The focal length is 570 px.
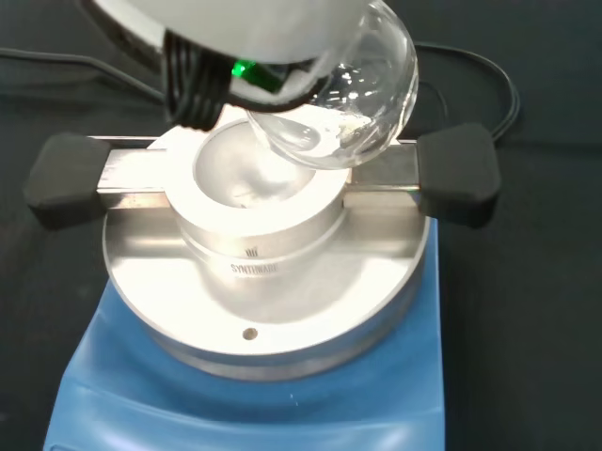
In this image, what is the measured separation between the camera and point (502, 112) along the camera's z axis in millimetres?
417

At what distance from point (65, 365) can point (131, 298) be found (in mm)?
113

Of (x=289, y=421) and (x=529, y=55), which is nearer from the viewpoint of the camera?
(x=289, y=421)

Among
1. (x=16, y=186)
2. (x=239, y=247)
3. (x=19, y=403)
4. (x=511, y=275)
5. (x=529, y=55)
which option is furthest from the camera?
(x=529, y=55)

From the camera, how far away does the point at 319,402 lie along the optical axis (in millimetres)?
235

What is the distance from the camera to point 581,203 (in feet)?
1.189

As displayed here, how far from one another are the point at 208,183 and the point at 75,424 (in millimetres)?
111

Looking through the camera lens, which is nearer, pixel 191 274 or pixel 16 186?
pixel 191 274

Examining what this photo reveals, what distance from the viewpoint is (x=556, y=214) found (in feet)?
1.175

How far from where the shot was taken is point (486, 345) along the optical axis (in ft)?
1.011

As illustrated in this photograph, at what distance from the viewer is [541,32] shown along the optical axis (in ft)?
1.545

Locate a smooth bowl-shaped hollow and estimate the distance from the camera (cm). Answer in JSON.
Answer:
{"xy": [254, 183], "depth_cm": 25.2}

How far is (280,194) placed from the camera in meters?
0.245

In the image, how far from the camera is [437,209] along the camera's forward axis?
0.749 ft

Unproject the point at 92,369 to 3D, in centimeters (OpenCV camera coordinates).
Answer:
(-9.0, 6.1, 24.8)

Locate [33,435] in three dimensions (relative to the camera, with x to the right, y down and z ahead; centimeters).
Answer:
(-13.7, 10.6, 29.4)

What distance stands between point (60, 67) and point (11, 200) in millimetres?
145

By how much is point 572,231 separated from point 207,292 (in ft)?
0.768

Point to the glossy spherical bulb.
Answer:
[343,98]
